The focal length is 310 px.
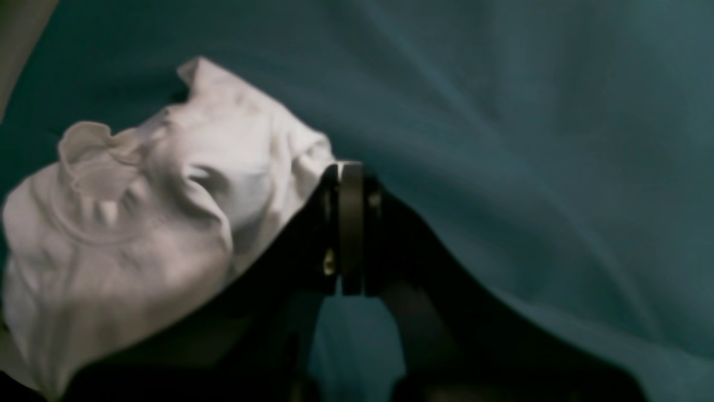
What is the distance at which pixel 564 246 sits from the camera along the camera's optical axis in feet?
0.504

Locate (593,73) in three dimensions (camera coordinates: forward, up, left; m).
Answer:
(0.160, 0.068, -0.124)

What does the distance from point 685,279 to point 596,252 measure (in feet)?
0.114

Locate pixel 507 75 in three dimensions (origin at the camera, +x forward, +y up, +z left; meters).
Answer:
(0.174, 0.072, -0.086)

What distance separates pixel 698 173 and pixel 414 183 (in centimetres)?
13.1

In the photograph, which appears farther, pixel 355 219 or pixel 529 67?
pixel 529 67

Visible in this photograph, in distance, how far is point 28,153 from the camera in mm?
298

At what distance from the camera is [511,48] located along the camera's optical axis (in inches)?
6.91

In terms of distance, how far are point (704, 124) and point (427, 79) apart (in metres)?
0.136

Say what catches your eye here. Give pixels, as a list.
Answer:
- T-shirt (139, 224)

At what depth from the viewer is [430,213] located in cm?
17.3

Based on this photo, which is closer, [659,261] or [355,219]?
[355,219]

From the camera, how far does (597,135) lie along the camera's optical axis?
15.5cm

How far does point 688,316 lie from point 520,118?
0.118m

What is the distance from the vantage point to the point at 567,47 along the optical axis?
16.6 centimetres

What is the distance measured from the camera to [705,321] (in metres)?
0.129

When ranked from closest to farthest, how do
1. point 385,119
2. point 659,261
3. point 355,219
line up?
1. point 355,219
2. point 659,261
3. point 385,119

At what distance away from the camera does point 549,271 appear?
15.3 cm
